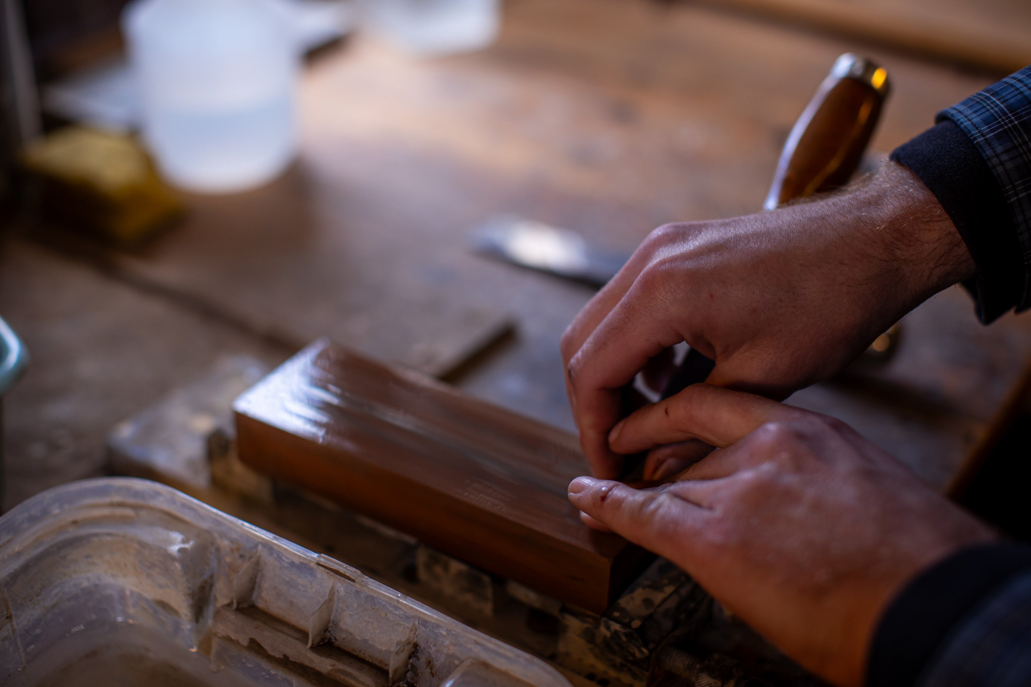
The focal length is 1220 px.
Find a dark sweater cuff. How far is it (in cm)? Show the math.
Position in the image: (970, 212)
Edges: (933, 128), (1014, 305)
Apparent size = √((1014 − 933)² + (305 − 128)²) = 195 px
Physical size ≈ 7.9 cm
Depth = focal length × physical size ÷ apparent size = 1220 × 7.9 ÷ 195 = 49.4 cm
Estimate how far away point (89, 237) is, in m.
0.86
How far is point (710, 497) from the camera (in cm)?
41.9
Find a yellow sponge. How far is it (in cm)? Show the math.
Position in the image: (101, 184)
Edges: (29, 145), (169, 219)
Apparent size = √((169 − 29)² + (219 − 145)²) = 158 px
Physical size ≈ 11.3 cm
Depth = focal length × physical size ÷ apparent size = 1220 × 11.3 ÷ 158 = 87.3 cm
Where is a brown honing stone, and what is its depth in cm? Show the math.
Position in the image: (434, 470)
Edges: (255, 386), (638, 569)
Apparent size = √((638 − 255)² + (569 − 386)²) = 424 px
Physical size ≈ 18.3 cm
Depth = focal length × physical size ÷ apparent size = 1220 × 18.3 ÷ 424 = 52.7 cm
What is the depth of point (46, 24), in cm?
105.0
